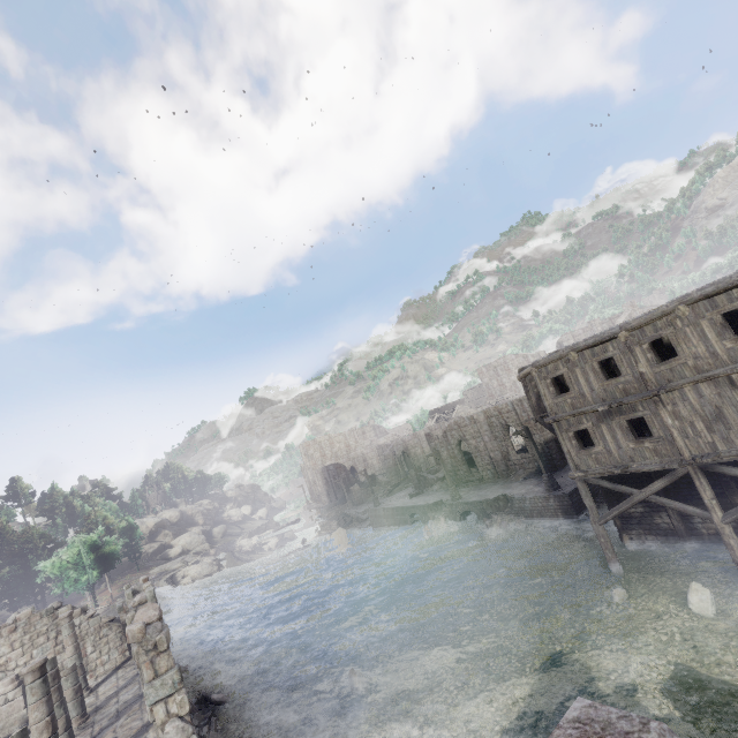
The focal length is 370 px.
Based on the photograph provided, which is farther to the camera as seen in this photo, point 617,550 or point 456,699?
point 617,550

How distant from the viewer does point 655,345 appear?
16453 millimetres

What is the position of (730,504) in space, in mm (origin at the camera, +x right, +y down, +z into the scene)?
(14971, 5611, 15281)

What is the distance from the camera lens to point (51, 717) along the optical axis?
10508 mm

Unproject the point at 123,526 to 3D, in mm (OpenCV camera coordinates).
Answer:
(-45281, 29086, 68188)

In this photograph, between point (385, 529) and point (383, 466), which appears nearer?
point (385, 529)

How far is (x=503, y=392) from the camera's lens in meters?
57.5

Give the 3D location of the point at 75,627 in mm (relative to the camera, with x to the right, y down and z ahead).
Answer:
(-16204, 14294, 20375)

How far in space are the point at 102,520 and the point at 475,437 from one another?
69.4 m

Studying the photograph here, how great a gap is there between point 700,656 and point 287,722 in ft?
50.3

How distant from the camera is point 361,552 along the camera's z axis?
36562 mm

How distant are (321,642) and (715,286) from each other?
25.9 m

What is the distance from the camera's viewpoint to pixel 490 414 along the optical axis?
116 ft

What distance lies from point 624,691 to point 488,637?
6.06 m

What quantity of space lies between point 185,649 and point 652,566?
30.5 metres

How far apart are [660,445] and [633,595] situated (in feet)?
20.9

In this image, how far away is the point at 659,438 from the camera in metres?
15.0

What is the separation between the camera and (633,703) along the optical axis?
35.6ft

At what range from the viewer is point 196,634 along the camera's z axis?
29969 mm

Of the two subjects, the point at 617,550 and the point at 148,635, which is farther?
the point at 617,550

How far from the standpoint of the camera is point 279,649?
22703 mm

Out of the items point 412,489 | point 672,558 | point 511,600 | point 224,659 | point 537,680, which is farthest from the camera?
point 412,489

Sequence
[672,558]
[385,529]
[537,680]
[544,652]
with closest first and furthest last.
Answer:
[537,680], [544,652], [672,558], [385,529]
